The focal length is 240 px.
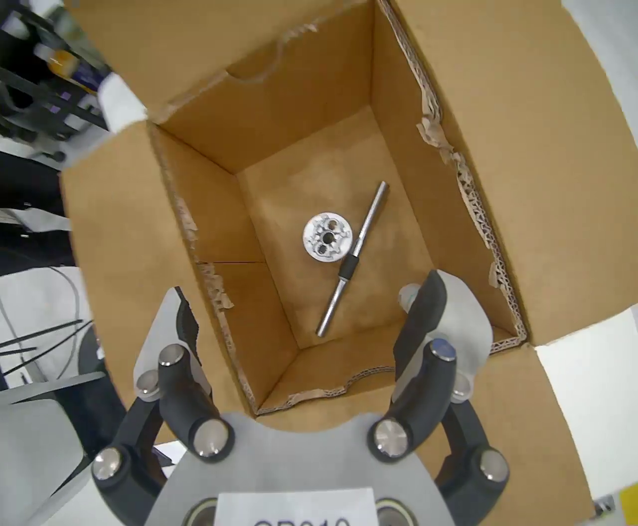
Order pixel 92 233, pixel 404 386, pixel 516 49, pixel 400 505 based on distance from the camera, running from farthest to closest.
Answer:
pixel 92 233 → pixel 516 49 → pixel 404 386 → pixel 400 505

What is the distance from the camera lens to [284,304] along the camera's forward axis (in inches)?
14.32

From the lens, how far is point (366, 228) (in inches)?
12.98

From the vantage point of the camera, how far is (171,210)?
0.219 m

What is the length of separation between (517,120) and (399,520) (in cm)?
23.8

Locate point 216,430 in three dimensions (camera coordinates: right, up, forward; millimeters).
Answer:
(-23, -41, 57)

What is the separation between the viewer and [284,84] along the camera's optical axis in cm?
24.7

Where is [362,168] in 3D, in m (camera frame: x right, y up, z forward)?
(0.073, 0.128, 0.342)

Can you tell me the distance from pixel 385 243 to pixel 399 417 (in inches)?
11.52

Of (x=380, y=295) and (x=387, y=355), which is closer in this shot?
(x=387, y=355)

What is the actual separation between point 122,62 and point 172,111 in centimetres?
5.5

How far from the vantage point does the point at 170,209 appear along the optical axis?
21.9 cm

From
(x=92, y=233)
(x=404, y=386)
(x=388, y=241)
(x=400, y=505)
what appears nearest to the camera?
(x=400, y=505)

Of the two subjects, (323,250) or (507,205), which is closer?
(507,205)

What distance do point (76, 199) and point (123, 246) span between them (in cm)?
8.2

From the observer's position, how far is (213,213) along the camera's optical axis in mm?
276

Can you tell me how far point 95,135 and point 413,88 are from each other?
162.7cm

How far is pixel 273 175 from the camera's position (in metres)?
0.365

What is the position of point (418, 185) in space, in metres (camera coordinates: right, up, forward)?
(0.123, 0.084, 0.272)

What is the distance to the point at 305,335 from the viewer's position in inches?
14.08

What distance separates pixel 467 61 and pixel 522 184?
0.338 feet

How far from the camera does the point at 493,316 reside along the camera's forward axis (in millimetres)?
196

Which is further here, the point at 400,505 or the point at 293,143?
the point at 293,143
